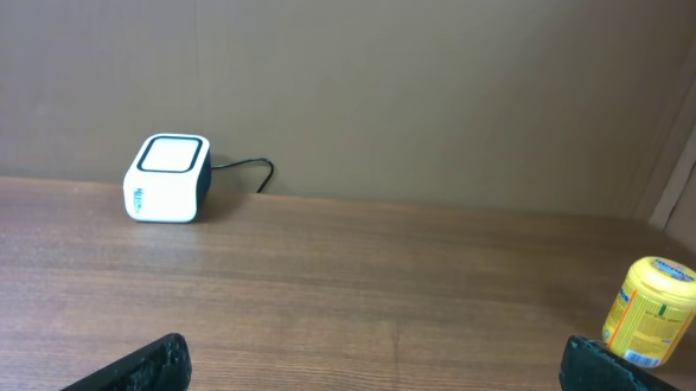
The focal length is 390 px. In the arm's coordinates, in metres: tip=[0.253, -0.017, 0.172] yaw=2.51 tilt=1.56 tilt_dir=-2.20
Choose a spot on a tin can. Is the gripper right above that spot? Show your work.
Tin can: pixel (662, 294)
Where the gripper would land: below the image
Error right in the image ≈ 0.248 m
Error up in the image ≈ 0.189 m
Image right, in the arm's axes = (cos(yaw), sin(yaw)) = (cos(2.51), sin(2.51)) = (-0.807, 0.590)
Image up, in the arm's axes = (-sin(yaw), cos(yaw)) = (-0.590, -0.807)
Move = error right × image right + error up × image up = 0.248 × (-0.807, 0.590) + 0.189 × (-0.590, -0.807) = (-0.312, -0.006) m
Target = tip + move = (0.253, -0.017) + (-0.312, -0.006) = (-0.059, -0.023) m
Length of the move = √((-0.312)² + (-0.006)²) = 0.312 m
Lined up (within 0.02 m)? 0.312 ≥ 0.02, so no
